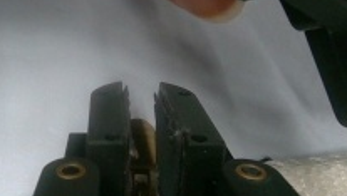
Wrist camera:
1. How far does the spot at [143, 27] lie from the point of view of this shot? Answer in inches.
Approximately 5.5 inches.
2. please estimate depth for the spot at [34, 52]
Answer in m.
Roughly 0.126 meters from the viewpoint.
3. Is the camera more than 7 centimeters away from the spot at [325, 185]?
yep
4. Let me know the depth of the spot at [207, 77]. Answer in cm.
Maybe 13.3 centimeters.
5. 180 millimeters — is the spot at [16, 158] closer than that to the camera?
yep
